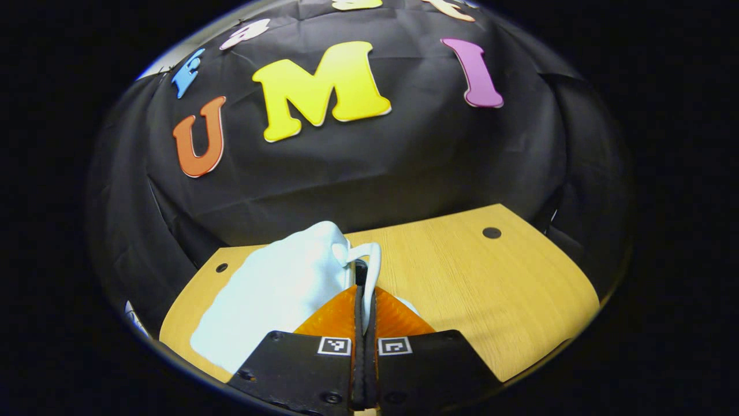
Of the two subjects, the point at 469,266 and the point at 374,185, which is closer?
the point at 469,266

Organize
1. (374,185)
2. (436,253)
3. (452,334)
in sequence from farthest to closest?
1. (374,185)
2. (436,253)
3. (452,334)

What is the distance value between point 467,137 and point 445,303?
17.90 inches

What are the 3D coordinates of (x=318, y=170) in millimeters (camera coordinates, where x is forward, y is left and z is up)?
(448, 129, 117)

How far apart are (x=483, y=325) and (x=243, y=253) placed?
70.3 centimetres

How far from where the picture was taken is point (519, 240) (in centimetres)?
34.1

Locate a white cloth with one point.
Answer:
(271, 300)

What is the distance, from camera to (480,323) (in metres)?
0.205

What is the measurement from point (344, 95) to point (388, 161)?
8.82 inches

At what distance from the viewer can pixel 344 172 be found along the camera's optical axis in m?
0.453

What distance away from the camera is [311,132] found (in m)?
0.405

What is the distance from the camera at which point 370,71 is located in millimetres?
332

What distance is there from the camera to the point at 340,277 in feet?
0.549

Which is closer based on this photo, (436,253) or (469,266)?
(469,266)

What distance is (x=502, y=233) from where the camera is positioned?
385 mm

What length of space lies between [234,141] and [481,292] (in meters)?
0.742

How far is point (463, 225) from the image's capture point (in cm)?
45.6

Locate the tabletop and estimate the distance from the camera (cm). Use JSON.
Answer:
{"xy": [491, 289], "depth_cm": 25.9}

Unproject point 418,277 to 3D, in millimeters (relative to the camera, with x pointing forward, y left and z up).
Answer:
(339, -101, -156)
